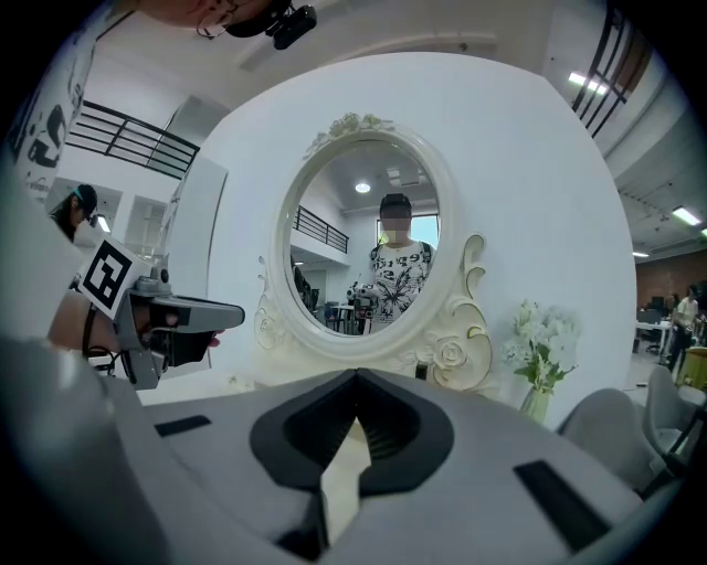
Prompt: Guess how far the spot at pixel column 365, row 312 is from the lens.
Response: Somewhere near 40.6 cm.

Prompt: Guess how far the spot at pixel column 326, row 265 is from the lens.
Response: Somewhere near 47.9 cm.

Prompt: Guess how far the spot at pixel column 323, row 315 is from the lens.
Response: Somewhere near 45.4 cm.

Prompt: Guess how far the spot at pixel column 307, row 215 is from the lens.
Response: Somewhere near 51.7 cm.

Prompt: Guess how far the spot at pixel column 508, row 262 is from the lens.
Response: Somewhere near 26.0 cm.

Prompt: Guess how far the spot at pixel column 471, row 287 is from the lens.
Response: Somewhere near 27.9 cm.

